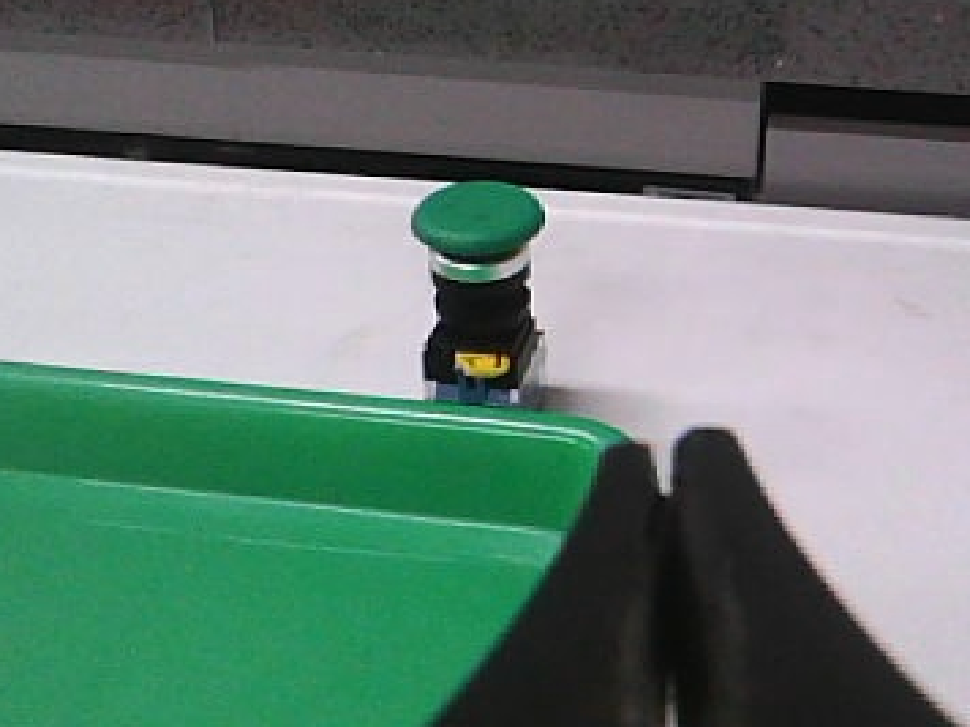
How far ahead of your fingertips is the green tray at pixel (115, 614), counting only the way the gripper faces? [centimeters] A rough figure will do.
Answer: 19 cm
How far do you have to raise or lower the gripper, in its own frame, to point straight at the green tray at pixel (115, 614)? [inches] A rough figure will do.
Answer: 6 in down
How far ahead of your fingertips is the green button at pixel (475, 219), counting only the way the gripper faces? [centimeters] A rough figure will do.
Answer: 26 cm
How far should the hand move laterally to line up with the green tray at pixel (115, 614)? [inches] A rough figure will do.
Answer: 6 in to the left
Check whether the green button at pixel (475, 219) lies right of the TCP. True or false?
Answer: false
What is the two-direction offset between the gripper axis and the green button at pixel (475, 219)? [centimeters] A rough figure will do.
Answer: 6 cm to the left, then 8 cm down
